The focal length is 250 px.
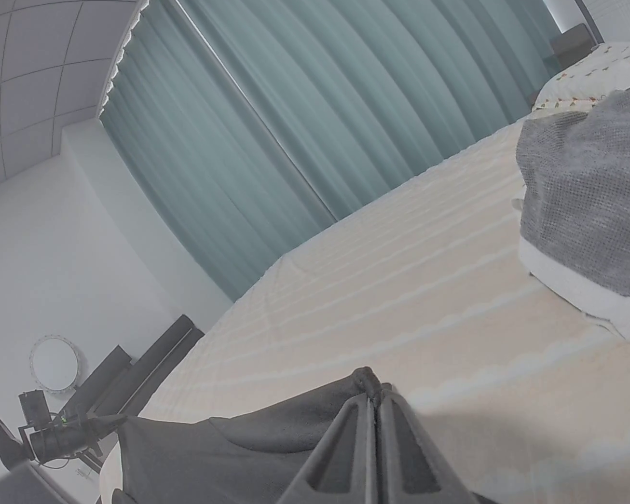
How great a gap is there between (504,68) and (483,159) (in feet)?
2.932

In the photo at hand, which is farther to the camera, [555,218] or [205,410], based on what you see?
[205,410]

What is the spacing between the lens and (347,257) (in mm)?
636

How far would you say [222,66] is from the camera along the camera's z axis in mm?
1453

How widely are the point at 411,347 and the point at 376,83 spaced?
1.415m

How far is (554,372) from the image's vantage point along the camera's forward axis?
103 millimetres

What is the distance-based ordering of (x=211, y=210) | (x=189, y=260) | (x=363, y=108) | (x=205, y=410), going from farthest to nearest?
(x=189, y=260) > (x=211, y=210) > (x=363, y=108) > (x=205, y=410)

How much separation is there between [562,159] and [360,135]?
4.440 ft

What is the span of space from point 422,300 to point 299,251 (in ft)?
3.486

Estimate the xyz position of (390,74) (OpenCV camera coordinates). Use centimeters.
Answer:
(35.6, -95.9, 113.7)

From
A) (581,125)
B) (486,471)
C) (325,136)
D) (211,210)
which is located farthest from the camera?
(211,210)

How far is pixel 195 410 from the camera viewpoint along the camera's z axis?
0.472 m

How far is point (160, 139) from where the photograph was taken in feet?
6.283

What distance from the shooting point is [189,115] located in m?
1.712

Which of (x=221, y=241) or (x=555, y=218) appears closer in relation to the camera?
(x=555, y=218)

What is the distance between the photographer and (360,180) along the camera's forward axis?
58.31 inches

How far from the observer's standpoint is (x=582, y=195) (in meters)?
0.115

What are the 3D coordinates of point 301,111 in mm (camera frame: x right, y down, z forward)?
(-106, -843, 1423)

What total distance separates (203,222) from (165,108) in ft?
3.244

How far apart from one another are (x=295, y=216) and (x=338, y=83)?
89.8cm

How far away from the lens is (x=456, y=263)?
28.9 cm

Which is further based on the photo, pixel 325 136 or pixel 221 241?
pixel 221 241

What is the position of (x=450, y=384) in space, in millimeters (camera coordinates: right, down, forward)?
(103, 105, 161)
